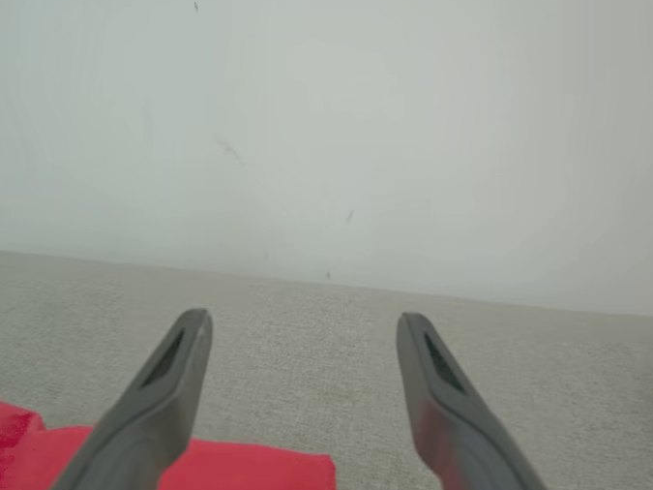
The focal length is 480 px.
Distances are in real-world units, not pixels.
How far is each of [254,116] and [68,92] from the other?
239mm

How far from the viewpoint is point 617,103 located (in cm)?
49.3

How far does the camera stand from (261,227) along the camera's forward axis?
0.628 meters

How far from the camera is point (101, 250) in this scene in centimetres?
67.0

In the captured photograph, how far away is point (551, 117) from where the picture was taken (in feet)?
1.676

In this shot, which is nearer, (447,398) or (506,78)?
(447,398)

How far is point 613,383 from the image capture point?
326mm

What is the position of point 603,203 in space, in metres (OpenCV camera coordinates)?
(0.308, -0.045, 0.541)

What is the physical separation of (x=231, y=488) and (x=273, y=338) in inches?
5.62

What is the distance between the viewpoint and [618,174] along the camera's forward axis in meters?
0.524

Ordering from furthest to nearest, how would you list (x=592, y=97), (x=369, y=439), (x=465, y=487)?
(x=592, y=97) → (x=369, y=439) → (x=465, y=487)

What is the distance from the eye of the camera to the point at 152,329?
0.357 meters

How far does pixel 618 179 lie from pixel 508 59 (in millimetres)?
180

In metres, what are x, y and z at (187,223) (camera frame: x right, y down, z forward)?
(-0.188, -0.029, 0.642)

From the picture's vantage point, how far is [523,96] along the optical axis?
50.6 centimetres

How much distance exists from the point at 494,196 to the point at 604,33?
0.189 meters

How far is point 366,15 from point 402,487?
0.441 meters

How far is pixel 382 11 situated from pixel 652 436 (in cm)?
43.1

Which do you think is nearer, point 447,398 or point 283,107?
point 447,398

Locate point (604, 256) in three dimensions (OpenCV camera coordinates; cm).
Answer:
(32.5, 1.3, 56.7)

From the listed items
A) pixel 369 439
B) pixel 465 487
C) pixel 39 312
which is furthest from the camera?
pixel 39 312

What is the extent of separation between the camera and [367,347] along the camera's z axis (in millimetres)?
346
